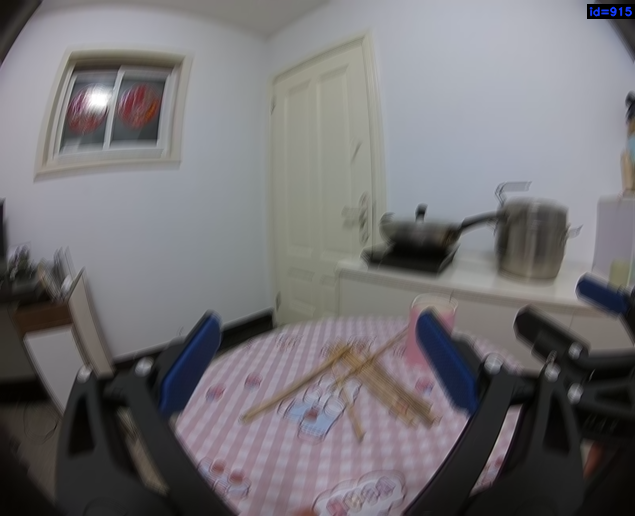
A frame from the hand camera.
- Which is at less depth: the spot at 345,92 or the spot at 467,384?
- The spot at 467,384.
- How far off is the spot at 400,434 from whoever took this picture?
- Approx. 22.9 centimeters.
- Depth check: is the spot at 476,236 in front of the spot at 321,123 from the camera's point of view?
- Yes.
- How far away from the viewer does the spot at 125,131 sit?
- Approx. 106.5 centimeters.
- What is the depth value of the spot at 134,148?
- Approx. 114.1 centimeters.
